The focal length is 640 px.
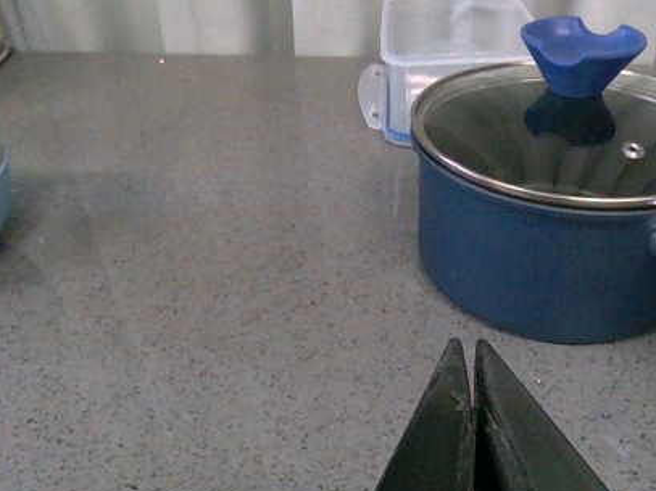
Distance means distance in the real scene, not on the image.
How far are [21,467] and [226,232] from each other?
0.181 meters

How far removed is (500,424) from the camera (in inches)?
3.06

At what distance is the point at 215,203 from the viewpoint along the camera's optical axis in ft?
1.487

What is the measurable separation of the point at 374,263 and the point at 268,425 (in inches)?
5.01

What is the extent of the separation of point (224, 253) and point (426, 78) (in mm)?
203

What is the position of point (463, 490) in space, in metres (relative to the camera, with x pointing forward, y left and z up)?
(0.069, -0.015, -0.026)

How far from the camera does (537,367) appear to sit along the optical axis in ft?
1.003

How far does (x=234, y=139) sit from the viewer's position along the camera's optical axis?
1.769 ft

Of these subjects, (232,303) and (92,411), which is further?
(232,303)

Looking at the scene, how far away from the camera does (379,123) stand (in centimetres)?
52.8

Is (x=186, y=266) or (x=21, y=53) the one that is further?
(x=21, y=53)

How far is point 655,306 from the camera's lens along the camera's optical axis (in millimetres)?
302

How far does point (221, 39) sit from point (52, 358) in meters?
0.475

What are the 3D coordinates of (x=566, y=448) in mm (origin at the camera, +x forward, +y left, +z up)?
(74, -28, -24)

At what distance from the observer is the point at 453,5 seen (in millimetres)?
648

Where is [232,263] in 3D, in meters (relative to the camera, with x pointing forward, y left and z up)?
(0.393, 0.056, -0.010)

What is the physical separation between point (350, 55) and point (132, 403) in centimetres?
49.8

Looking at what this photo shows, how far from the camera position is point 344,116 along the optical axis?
56.5cm

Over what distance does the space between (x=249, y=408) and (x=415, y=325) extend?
0.094m

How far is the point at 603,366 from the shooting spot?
30.2 centimetres

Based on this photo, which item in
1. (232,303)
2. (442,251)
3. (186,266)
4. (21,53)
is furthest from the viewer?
(21,53)

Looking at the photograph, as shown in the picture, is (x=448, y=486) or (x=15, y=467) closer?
(x=448, y=486)

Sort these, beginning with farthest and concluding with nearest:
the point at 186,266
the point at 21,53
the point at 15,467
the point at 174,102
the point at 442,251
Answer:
1. the point at 21,53
2. the point at 174,102
3. the point at 186,266
4. the point at 442,251
5. the point at 15,467
